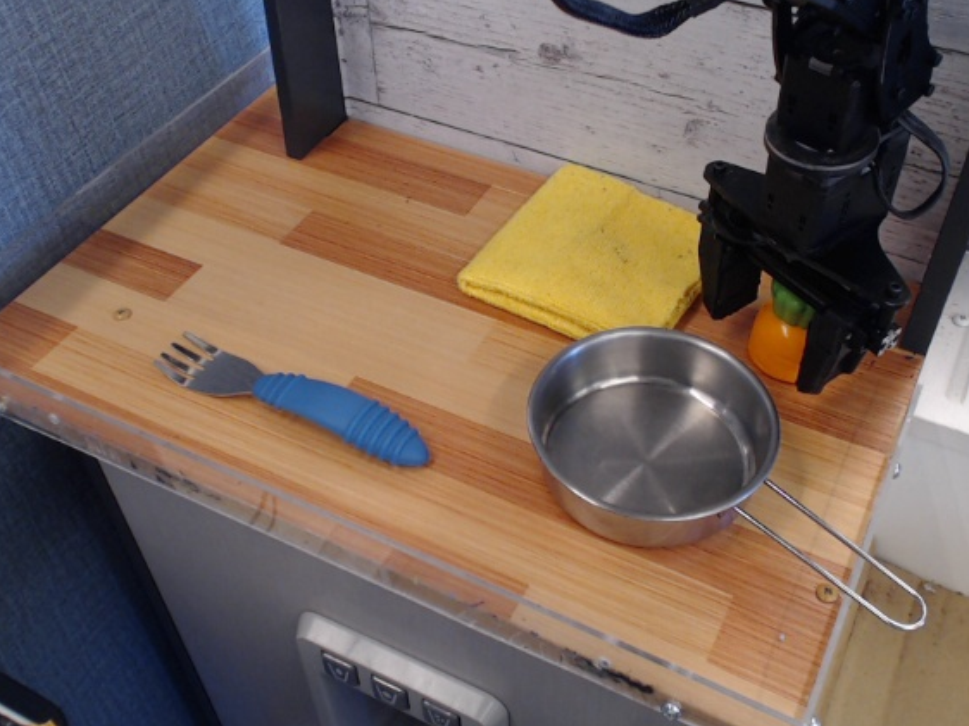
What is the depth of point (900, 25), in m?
0.323
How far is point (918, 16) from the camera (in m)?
0.330
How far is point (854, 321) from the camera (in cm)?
39.2
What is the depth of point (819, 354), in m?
0.410
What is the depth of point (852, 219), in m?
0.398
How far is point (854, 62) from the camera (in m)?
0.343
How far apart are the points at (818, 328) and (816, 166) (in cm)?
7.0
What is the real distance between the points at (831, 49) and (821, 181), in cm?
4.6
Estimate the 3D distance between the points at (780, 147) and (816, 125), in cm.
1.5
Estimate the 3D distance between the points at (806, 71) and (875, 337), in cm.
10.5
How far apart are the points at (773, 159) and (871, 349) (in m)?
0.081
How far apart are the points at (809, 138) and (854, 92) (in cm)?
2.6
